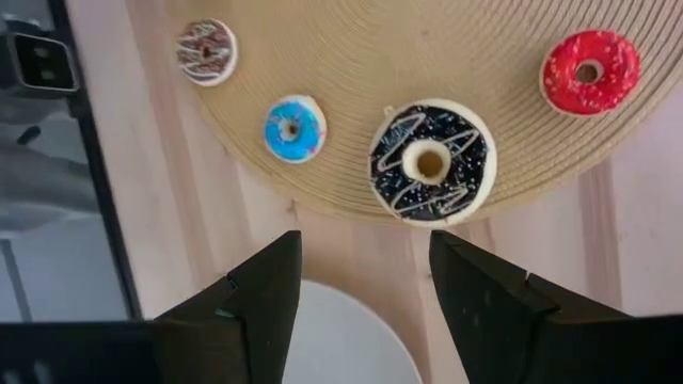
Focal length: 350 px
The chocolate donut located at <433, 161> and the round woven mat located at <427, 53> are 7 cm apart.
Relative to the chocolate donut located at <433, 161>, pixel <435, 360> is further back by 4 cm.
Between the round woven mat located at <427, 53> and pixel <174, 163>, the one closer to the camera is the round woven mat located at <427, 53>.
